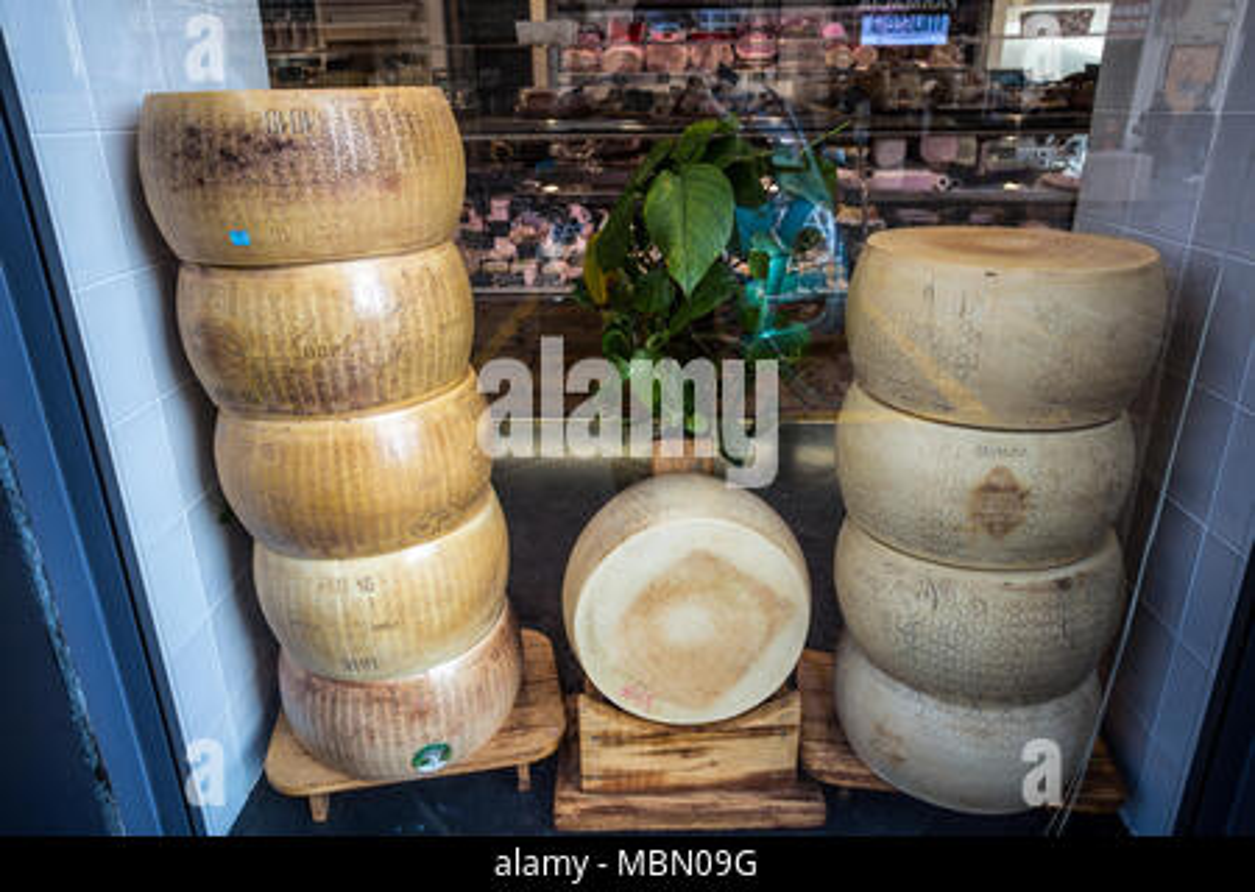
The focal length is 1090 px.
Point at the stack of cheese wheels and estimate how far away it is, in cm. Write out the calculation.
Pixel: (347, 408)
Edges: (280, 96), (425, 770)
Apparent size = sqrt((425 - 280)**2 + (770 - 96)**2) = 689 px
Actual size ~ 102.8 cm
Distance from the camera = focal length * actual size / apparent size = 1090 * 102.8 / 689 = 162.6 cm
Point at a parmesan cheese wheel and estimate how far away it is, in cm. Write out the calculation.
Pixel: (302, 174)
Edges: (140, 174), (464, 171)
Apparent size = sqrt((464 - 140)**2 + (174 - 171)**2) = 324 px
Actual size ~ 43.9 cm
Distance from the camera = focal length * actual size / apparent size = 1090 * 43.9 / 324 = 147.7 cm
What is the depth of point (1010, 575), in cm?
170.3
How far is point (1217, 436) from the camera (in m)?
1.66
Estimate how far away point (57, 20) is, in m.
1.46
